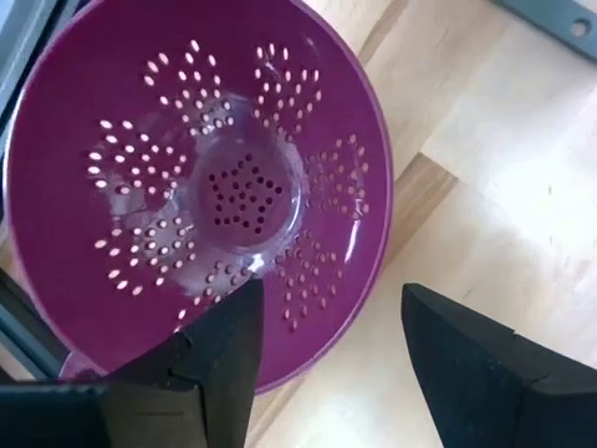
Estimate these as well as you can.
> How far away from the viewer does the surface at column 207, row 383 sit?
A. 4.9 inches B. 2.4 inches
B
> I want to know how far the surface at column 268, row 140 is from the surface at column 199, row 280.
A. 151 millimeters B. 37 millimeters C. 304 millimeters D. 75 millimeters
D
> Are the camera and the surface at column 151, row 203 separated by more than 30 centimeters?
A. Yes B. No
B
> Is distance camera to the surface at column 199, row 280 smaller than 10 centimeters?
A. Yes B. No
B
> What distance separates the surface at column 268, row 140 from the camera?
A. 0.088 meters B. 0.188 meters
B
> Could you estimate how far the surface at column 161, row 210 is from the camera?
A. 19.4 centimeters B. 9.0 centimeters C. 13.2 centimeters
A
